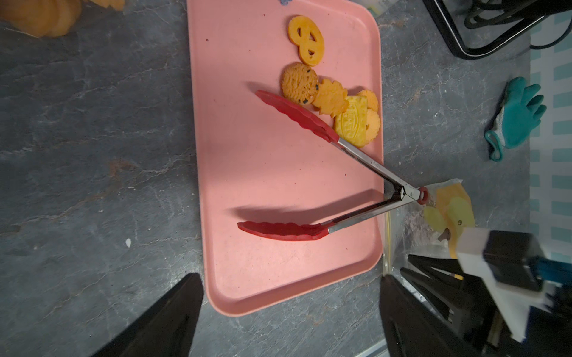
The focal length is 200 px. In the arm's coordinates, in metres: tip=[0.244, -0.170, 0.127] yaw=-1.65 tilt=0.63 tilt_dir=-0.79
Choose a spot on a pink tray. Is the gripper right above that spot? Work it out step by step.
Pink tray: at (275, 175)
Where the gripper would land: (241, 229)
Error right in the image: about 0.038 m
Error up in the image: about 0.048 m
Image right, in the arm's axes = (cos(yaw), sin(yaw)) = (cos(-1.65), sin(-1.65)) = (-0.079, -0.997)
Image up, in the arm's axes = (-sin(yaw), cos(yaw)) = (0.997, -0.079)
Move = error right * image right + error up * image up = 0.038 * (-0.079, -0.997) + 0.048 * (0.997, -0.079) = (0.045, -0.042) m
Target = tip + move = (0.244, -0.170) + (0.045, -0.042) = (0.289, -0.212) m
Distance to move = sqrt(0.045^2 + (-0.042)^2) = 0.062 m
Lined up (within 0.02 m)? 0.062 >= 0.02, so no
